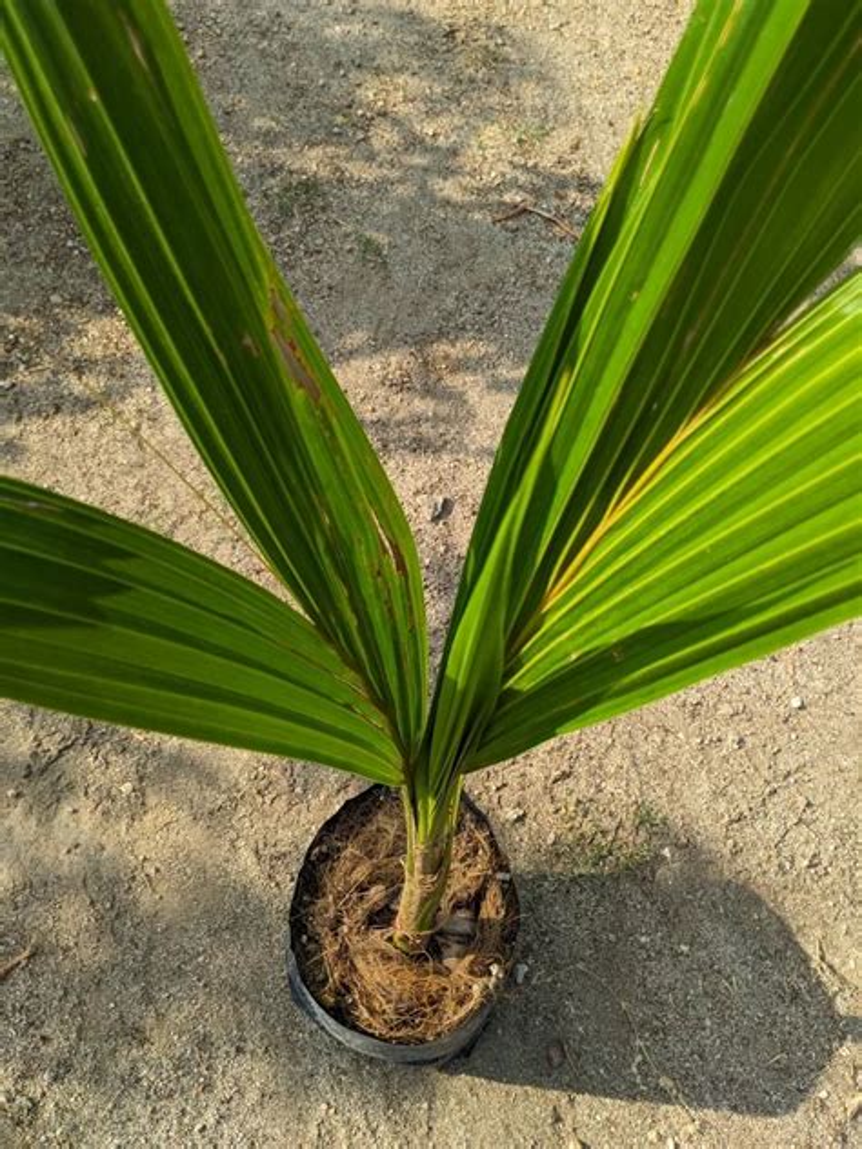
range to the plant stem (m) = 1.5
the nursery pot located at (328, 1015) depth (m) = 1.7
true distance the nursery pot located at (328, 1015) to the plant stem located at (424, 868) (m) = 0.3
